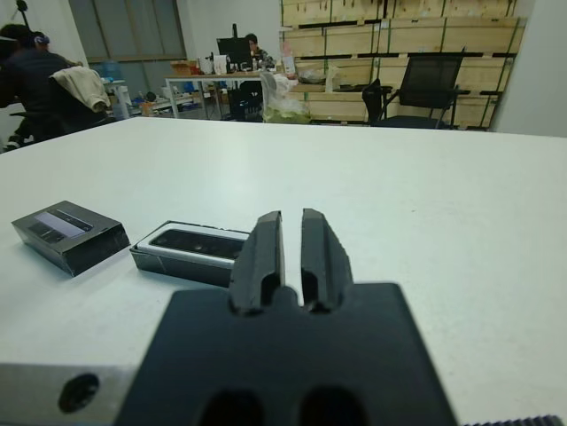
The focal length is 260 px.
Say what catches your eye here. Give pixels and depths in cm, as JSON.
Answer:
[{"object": "seated person", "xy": [27, 72], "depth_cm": 142.5}, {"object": "dark glossy bar", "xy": [197, 244], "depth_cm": 21.9}]

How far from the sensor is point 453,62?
77.48 inches

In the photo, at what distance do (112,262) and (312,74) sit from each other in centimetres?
297.3

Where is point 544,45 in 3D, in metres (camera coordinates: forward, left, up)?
(1.739, -1.756, 1.270)

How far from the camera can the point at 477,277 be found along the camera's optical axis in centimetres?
20.9

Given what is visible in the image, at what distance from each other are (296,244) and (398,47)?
275.4 cm

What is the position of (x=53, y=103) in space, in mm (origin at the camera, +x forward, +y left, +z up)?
(1565, 1460, 759)

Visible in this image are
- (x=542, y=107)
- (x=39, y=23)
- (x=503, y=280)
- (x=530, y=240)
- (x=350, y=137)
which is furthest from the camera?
(x=39, y=23)

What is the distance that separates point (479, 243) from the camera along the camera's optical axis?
24.5 centimetres

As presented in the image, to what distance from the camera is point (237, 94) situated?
11.407 ft

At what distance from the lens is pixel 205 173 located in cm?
41.7

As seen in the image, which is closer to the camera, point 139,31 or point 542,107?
point 542,107

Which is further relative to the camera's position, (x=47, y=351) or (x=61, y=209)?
(x=61, y=209)

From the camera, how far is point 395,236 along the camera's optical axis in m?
0.259

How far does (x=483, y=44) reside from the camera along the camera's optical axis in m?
2.029

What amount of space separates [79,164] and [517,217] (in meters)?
0.672

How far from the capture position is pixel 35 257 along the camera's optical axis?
0.247 meters

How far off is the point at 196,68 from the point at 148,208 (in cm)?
387.1
